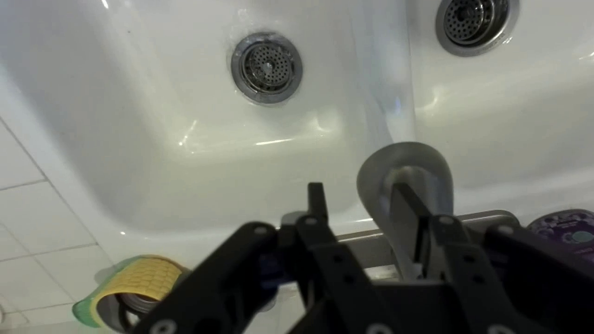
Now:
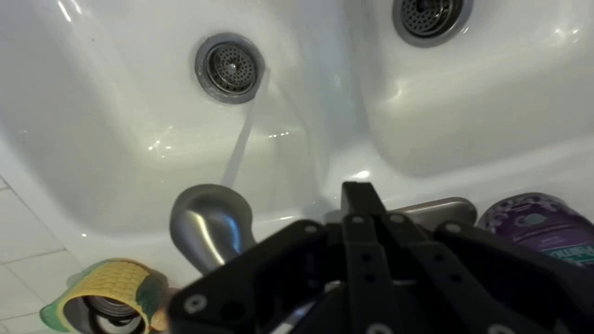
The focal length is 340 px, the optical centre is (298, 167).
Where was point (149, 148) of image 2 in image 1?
[179, 144]
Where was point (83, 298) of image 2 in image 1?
[116, 295]
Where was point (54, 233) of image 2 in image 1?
[88, 227]
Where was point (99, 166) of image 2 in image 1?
[131, 161]
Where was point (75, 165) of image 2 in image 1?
[110, 159]
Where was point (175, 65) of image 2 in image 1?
[211, 61]
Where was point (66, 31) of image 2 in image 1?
[103, 20]
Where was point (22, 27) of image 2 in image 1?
[64, 16]
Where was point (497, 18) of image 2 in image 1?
[541, 31]
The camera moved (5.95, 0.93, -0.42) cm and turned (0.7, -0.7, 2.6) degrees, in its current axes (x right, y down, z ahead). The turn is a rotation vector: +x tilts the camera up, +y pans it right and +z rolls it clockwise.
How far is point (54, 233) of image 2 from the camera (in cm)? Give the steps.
Match in image 1: (88, 227)
Lens distortion: small
Without the rotation = (88, 227) rotated by (-0.7, 0.7, -2.6) degrees = (96, 240)
Disparity in x = 96 - 54 = 42 px
Pixels from centre = 96 - 298 = -202 px
Depth = (focal length * move right - pixels from centre * move ahead) / disparity = (340 * 5.95 - (-202) * (-0.42)) / 42 = (2023 - 84.84) / 42 = 1938.16 / 42 = 46.1 cm
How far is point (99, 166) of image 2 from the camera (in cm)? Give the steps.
Match in image 1: (131, 161)
Lens distortion: small
Without the rotation = (131, 161) rotated by (-0.7, 0.7, -2.6) degrees = (136, 173)
Disparity in x = 136 - 99 = 37 px
Pixels from centre = 136 - 298 = -162 px
Depth = (focal length * move right - pixels from centre * move ahead) / disparity = (340 * 5.95 - (-162) * (-0.42)) / 37 = (2023 - 68.04) / 37 = 1954.96 / 37 = 52.8 cm
